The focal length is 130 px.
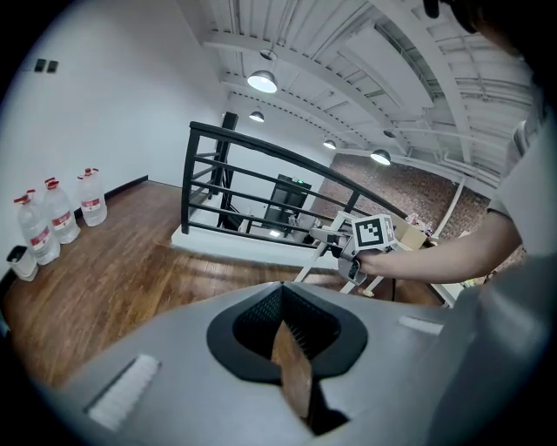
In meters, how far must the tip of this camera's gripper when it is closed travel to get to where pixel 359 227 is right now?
0.22

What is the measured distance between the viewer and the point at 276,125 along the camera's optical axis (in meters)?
5.05

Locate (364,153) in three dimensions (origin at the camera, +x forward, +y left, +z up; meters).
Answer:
(4.526, -3.436, 2.691)

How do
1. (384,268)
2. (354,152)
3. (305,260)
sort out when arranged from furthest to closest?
(354,152) → (305,260) → (384,268)

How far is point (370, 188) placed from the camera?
4.15 meters

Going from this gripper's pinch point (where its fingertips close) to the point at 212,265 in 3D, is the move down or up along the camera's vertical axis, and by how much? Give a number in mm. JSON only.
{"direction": "down", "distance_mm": 328}

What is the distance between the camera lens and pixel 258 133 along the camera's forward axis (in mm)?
5099

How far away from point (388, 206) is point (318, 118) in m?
4.08

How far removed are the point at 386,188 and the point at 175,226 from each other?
5.25 m

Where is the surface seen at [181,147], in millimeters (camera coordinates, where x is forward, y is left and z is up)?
(2523, 2400, 1748)

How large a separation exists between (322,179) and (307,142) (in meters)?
2.07

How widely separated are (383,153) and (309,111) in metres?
2.76

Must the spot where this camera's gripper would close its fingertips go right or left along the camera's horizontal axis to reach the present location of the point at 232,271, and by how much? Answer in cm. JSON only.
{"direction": "left", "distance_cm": 40.7}

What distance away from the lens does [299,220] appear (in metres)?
6.97

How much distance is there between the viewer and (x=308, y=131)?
541.2cm

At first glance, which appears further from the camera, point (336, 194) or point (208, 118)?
point (336, 194)

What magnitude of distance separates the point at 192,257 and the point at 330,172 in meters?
1.34

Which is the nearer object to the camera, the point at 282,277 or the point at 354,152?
the point at 282,277

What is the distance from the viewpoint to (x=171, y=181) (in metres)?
2.59

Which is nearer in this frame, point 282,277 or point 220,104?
point 282,277

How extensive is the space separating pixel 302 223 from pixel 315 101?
542.0cm

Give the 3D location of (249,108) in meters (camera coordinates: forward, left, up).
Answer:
(4.499, 1.298, 4.679)

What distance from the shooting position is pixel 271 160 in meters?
5.74

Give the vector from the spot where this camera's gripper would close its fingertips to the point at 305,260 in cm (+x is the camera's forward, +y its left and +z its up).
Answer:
(129.0, -27.5, -39.5)

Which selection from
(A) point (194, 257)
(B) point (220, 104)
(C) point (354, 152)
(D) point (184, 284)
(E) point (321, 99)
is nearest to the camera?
(D) point (184, 284)

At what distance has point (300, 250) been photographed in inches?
58.35

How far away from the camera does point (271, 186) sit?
6.36 meters
